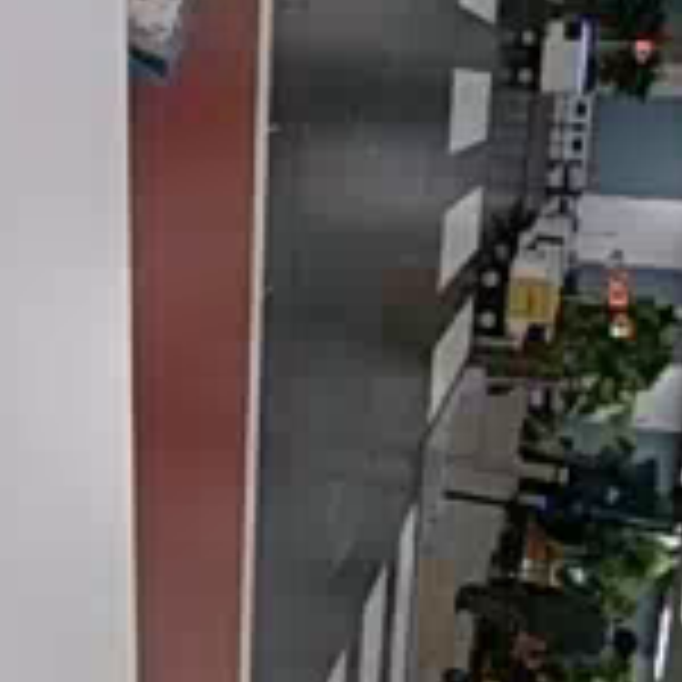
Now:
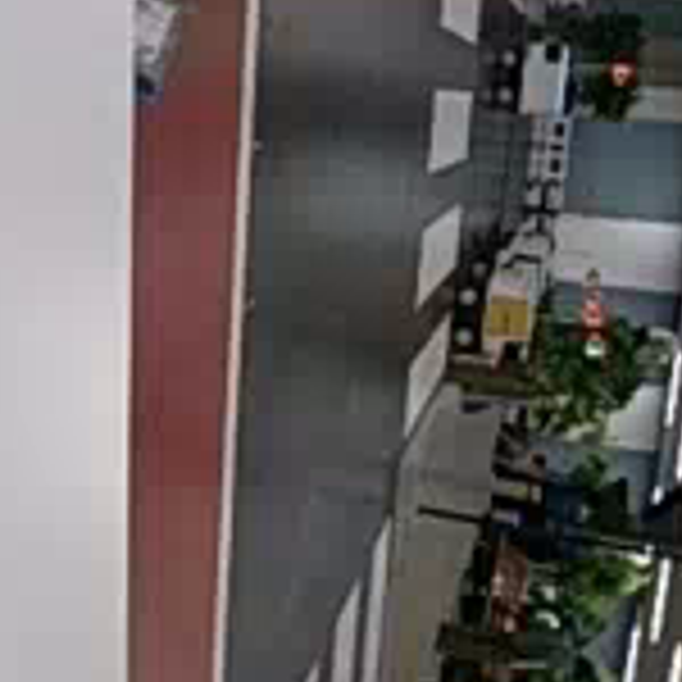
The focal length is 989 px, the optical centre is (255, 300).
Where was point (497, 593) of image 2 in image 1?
[526, 576]
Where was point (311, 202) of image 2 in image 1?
[329, 184]
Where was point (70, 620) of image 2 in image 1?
[67, 609]
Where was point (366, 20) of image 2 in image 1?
out of view
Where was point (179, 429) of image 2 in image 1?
[200, 415]
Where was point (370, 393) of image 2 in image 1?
[392, 377]
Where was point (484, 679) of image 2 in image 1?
[513, 662]
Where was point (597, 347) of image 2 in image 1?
[623, 328]
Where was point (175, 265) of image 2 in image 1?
[192, 250]
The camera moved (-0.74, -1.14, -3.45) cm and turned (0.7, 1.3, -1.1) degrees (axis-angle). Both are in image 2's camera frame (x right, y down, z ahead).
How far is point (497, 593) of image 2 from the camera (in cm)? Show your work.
Same point in image 1: (526, 576)
Lens distortion: small
Without the rotation = (526, 576) rotated by (-0.7, -1.3, 1.1) degrees = (497, 592)
Disparity in y = 592 - 593 = -1 px, too small to triangulate
Depth ≈ 1081.0 cm
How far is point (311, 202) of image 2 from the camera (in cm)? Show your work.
Same point in image 1: (329, 184)
Lens distortion: small
Without the rotation = (329, 184) rotated by (-0.7, -1.3, 1.1) degrees = (308, 198)
Disparity in y = 198 - 202 = -4 px, too small to triangulate
Depth ≈ 381.0 cm
